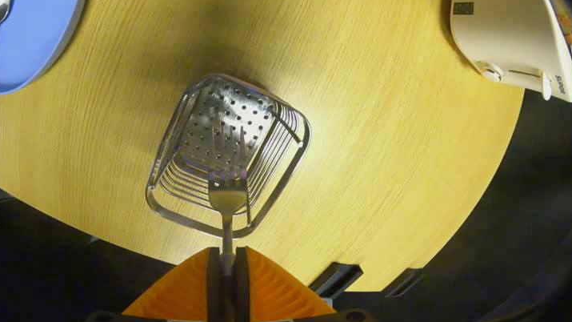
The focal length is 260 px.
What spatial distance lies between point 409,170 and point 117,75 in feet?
1.078

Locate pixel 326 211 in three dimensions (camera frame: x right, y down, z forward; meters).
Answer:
(0.046, 0.064, 0.287)

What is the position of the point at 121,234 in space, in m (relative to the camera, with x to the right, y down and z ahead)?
(-0.194, 0.107, 0.262)

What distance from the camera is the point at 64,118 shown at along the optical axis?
0.201m

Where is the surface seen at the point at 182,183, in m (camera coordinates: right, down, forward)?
(-0.101, 0.027, 0.242)

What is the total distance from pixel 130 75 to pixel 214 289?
220 millimetres

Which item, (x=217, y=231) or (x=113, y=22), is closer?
(x=113, y=22)

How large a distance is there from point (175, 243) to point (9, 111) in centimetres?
29.5

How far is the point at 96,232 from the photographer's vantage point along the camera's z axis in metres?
0.257

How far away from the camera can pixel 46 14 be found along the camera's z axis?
143 millimetres

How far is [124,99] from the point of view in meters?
0.208

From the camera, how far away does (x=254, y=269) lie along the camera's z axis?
0.113 m

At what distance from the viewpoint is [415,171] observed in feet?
0.927

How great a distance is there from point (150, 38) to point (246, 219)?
0.771 feet

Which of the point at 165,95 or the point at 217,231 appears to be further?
the point at 217,231

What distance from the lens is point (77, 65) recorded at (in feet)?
0.604

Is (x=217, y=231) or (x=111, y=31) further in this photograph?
(x=217, y=231)

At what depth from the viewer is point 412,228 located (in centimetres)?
31.6

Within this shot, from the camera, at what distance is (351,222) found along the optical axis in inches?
11.67

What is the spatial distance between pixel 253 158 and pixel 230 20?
0.483ft

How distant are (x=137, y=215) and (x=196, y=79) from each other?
0.598 ft
